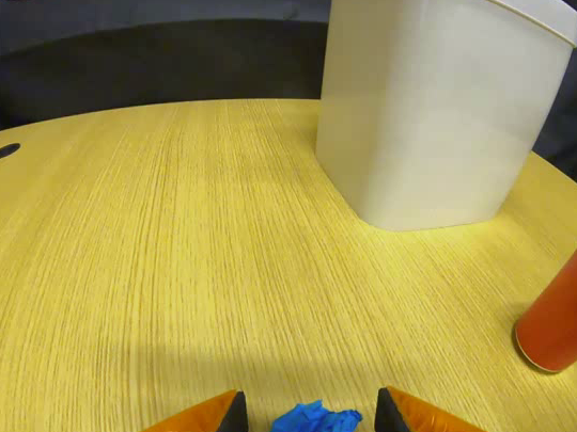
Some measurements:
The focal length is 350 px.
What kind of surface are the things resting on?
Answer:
They are on a yellowish table top with a wood-grain look.
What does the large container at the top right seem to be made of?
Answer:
It seems to be made of smooth, hard plastic.
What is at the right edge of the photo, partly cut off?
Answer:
It is a reddish-orange object with a rounded, cylinder-like shape.
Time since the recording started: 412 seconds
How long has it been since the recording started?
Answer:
It has been 412 seconds since the recording started.
When you look at this picture and think about how far things are from the camera, which would you say is nearer, the white bin at column 435, row 91 or pixel column 235, row 25?
Answer:
white bin at column 435, row 91
From this vantage point, how far off is pixel column 309, row 329? Give it in millimetres.
Answer:
186
depth of the wooden table at column 93, row 242
Give it in millimetres.
Answer:
239
